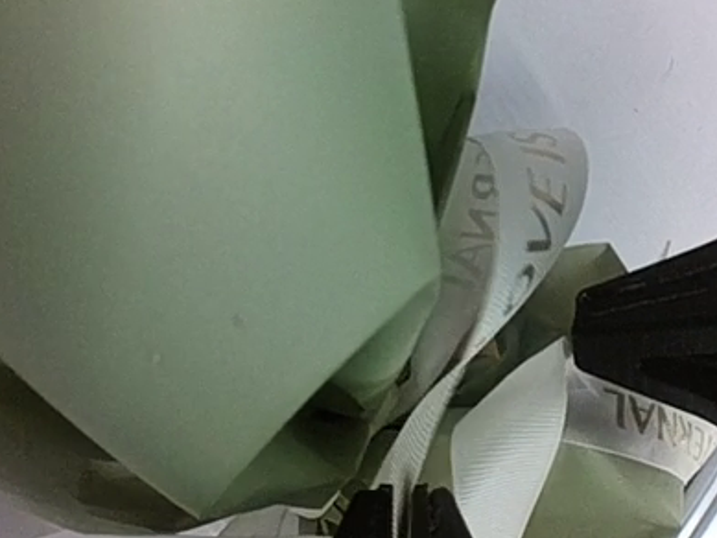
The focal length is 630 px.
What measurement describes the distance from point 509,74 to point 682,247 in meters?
0.114

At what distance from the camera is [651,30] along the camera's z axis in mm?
232

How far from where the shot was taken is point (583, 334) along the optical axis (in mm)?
120

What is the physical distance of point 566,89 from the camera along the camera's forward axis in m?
0.211

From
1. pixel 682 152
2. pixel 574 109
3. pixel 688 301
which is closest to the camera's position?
pixel 688 301

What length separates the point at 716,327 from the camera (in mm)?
99

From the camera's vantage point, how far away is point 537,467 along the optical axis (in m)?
0.118

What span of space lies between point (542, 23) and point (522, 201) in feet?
0.396

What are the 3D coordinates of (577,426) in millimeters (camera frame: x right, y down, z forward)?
(52, 39, 142)

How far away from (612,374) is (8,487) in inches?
4.73

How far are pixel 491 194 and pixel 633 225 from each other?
138mm

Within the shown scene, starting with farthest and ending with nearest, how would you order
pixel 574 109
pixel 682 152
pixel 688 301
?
pixel 682 152
pixel 574 109
pixel 688 301

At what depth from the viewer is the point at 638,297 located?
0.115 meters

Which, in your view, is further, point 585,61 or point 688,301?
point 585,61

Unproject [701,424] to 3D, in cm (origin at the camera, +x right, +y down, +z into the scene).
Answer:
(8.7, 4.3, 14.3)

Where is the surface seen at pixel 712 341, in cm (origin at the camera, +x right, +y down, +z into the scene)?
(6.3, 1.5, 10.1)

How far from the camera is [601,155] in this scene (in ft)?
0.723

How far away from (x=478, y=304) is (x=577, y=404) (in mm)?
51

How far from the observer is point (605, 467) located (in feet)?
0.458

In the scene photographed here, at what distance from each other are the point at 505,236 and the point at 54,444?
97mm

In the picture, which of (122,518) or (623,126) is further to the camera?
(623,126)

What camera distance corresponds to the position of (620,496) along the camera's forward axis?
0.138 meters
